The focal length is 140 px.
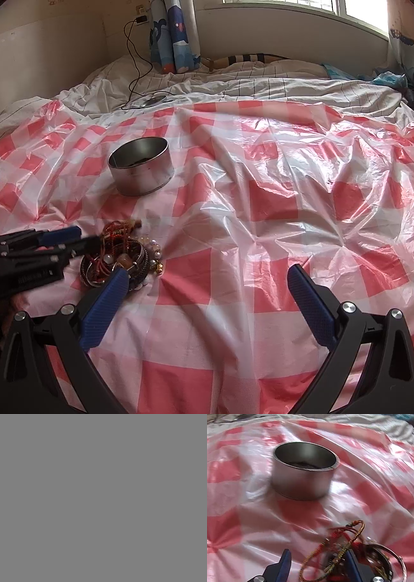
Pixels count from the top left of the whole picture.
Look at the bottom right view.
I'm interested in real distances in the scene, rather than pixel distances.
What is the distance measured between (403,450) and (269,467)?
535 mm

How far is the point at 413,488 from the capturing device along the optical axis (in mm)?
267

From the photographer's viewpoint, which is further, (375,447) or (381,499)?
(375,447)

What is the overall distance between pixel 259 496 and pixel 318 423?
33.6 centimetres

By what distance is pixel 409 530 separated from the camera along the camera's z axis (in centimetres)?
16.4

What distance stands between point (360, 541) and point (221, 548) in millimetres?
159

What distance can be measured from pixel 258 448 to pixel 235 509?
155 mm

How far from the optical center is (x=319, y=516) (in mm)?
180

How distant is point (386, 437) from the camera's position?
469 mm

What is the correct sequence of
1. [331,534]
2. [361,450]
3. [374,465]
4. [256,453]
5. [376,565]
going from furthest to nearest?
[361,450] > [374,465] > [256,453] > [331,534] > [376,565]

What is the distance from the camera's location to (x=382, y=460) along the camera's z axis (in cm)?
33.5

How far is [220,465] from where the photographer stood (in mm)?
209

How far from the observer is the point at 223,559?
0.124m

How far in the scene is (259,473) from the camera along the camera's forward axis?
0.216 meters

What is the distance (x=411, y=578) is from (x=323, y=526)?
5.37 inches

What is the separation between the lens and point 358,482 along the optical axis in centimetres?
23.0

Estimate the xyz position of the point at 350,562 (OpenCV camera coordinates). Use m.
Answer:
(0.030, 0.047, 0.094)

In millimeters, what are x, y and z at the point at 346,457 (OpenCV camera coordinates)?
(75, -89, 289)

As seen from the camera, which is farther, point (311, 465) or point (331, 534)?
point (311, 465)

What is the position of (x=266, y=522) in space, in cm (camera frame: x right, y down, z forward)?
(-5.2, 2.8, 16.1)

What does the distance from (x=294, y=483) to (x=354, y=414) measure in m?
0.659

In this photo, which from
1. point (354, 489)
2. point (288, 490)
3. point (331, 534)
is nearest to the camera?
point (331, 534)

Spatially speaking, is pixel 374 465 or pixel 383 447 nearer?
pixel 374 465
